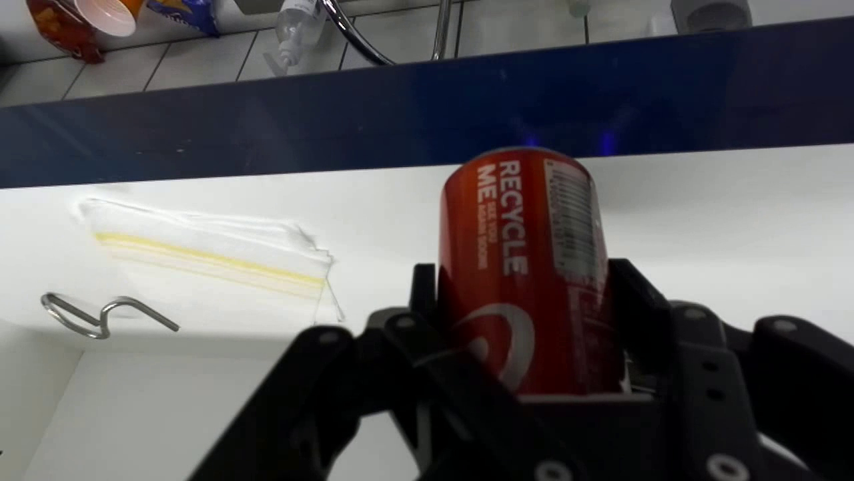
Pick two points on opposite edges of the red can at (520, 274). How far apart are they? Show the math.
Real span ≈ 5.1 cm
Opposite edges: (438, 285), (607, 264)
Span in the image = sqrt((607 - 438)^2 + (285 - 264)^2) = 170 px
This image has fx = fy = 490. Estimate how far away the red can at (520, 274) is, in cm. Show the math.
Depth = focal length * real span / span in the image = 490 * 5.1 / 170 = 14.7 cm
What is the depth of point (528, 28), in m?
0.787
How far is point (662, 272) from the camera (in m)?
0.285
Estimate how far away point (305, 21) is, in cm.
78.8
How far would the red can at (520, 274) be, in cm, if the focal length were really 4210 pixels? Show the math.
Depth = focal length * real span / span in the image = 4210 * 5.1 / 170 = 126.3 cm
